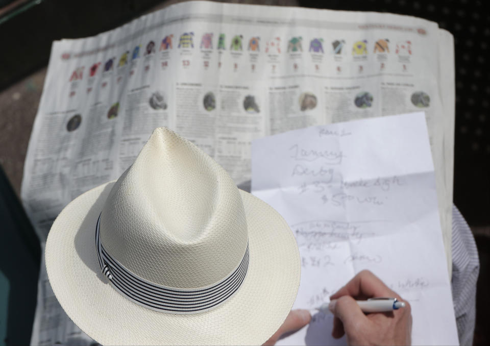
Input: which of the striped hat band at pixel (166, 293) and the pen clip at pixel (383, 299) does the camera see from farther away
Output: The pen clip
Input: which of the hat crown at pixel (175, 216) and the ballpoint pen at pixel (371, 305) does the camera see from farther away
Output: The ballpoint pen
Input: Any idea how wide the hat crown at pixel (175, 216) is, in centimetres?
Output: ~16.0 cm
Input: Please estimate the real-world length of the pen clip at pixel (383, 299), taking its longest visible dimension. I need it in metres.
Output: ~0.039 m
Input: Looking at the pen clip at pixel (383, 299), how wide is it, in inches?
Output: ~0.2 in
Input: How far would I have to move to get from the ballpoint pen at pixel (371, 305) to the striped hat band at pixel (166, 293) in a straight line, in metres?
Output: ~0.314 m
